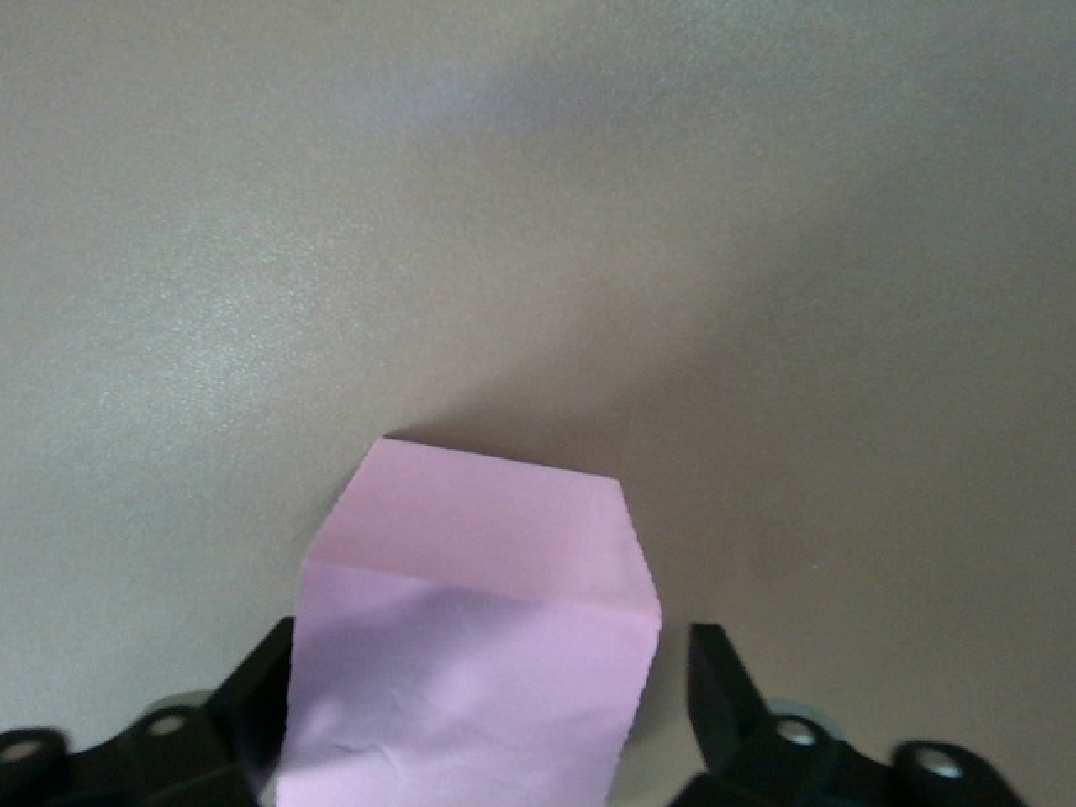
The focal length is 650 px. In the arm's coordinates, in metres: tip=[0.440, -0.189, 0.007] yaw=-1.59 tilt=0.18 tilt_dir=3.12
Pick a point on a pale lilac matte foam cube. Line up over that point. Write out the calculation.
Pale lilac matte foam cube: at (471, 656)
Spot straight below the gripper: (505, 621)
Offset right in the image ≈ -0.002 m
Offset up in the image ≈ 0.033 m (measured in the arm's xy plane; from this camera angle, the point appears below the landing spot)
Image right, in the arm's axes = (cos(yaw), sin(yaw)) = (cos(-1.59), sin(-1.59)) = (-0.019, -1.000)
Image up, in the arm's axes = (-sin(yaw), cos(yaw)) = (1.000, -0.019)
Move = offset right · image right + offset up · image up = -0.002 · (-0.019, -1.000) + 0.033 · (1.000, -0.019) = (0.033, 0.001) m
Goal = tip + move = (0.440, -0.189) + (0.033, 0.001) = (0.473, -0.188) m
Distance to move = √(0.033² + 0.001²) = 0.033 m
Lined up before the move (within 0.02 m)? 0.033 ≥ 0.02, so no
